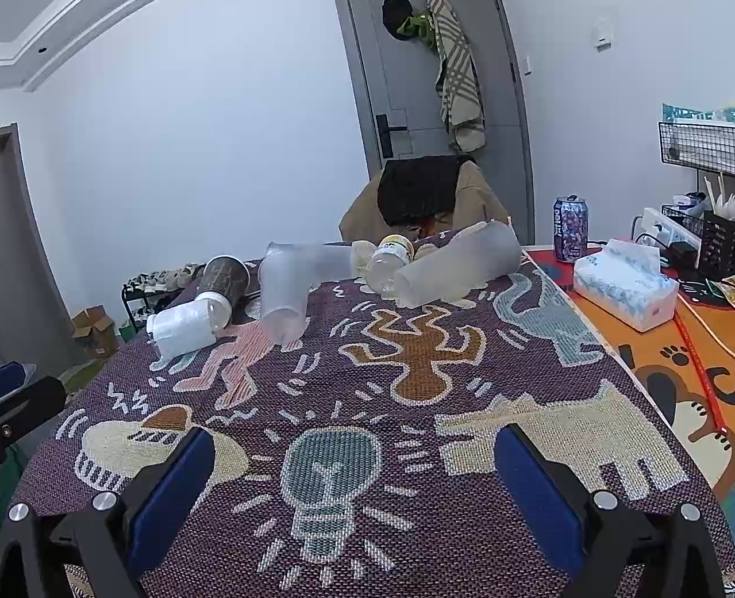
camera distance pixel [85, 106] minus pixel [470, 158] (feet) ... 1.7
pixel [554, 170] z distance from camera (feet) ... 4.8
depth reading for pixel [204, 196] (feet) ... 6.2
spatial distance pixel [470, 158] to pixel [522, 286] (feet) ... 2.3
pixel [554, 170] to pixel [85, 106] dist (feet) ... 9.5
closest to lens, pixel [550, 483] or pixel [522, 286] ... pixel [550, 483]
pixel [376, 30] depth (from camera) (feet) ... 4.8
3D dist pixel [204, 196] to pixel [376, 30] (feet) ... 4.5
